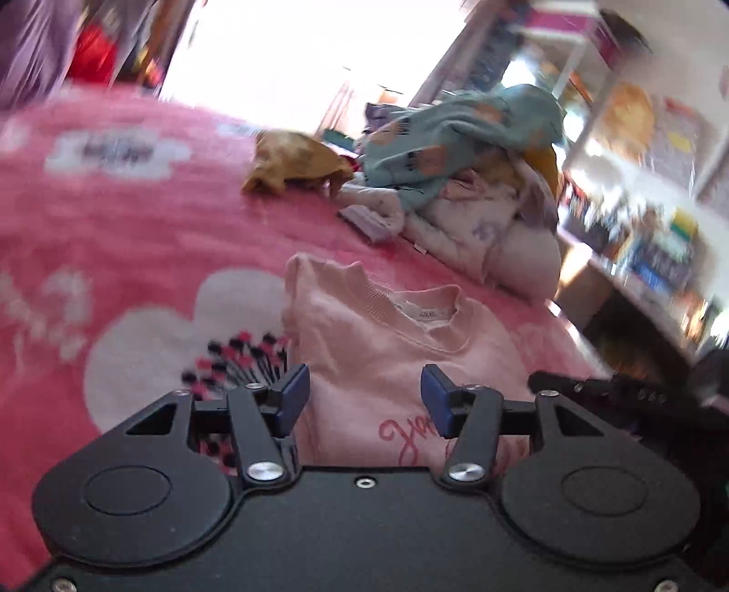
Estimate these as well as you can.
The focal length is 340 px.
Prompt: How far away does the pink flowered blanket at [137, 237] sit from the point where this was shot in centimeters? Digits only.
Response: 22.1

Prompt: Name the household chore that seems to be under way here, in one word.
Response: Laundry

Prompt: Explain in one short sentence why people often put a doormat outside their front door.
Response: It lets people wipe dirt and water off their shoes before they come inside.

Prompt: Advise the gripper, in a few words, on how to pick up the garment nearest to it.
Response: Pinch the fabric gently and lift slowly

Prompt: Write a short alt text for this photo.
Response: Gripper facing a pink sweatshirt on a floral bedspread

